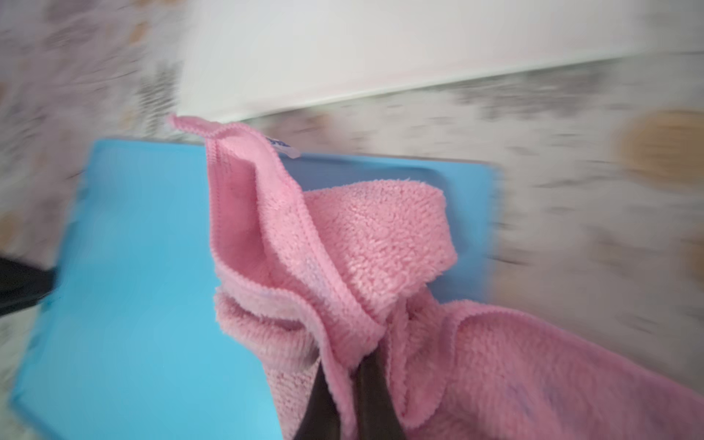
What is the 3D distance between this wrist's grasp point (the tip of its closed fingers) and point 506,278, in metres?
0.071

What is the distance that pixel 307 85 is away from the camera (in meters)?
0.140

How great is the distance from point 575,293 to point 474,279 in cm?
3.7

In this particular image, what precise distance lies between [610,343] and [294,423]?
122 mm

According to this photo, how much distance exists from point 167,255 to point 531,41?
21.5 cm

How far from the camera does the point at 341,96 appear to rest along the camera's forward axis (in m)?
0.135

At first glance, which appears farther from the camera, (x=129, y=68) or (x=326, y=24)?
(x=129, y=68)

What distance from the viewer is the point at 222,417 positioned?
0.116 metres

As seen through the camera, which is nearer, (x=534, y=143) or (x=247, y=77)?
(x=534, y=143)

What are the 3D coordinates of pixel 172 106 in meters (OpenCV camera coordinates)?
(-0.114, -0.067, 0.160)

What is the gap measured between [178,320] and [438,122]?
0.164 meters

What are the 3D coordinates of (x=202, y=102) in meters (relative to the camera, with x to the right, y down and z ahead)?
(-0.091, -0.067, 0.155)

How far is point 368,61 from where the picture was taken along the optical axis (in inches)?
5.31

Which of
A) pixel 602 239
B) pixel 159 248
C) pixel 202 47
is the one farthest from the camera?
pixel 202 47

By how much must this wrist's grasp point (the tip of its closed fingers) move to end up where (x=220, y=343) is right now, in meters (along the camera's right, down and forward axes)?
(-0.064, 0.008, 0.028)

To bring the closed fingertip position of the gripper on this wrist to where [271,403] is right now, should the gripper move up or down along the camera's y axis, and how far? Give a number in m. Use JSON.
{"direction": "down", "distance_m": 0.029}

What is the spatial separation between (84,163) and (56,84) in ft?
0.262

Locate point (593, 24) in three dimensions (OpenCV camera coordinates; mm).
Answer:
(114, -83, 114)

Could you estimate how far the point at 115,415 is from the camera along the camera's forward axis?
0.128 meters

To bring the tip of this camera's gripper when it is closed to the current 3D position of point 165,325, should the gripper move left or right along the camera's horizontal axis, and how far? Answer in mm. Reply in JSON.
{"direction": "left", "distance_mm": 98}

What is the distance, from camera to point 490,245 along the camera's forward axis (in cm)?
10.7

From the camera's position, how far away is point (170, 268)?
0.137 meters

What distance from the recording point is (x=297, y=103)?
13.9 centimetres

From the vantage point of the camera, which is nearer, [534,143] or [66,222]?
[534,143]

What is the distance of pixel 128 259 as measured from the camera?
14.4cm

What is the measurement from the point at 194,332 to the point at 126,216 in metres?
0.082

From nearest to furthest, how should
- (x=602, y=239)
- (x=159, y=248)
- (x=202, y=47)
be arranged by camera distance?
1. (x=602, y=239)
2. (x=159, y=248)
3. (x=202, y=47)
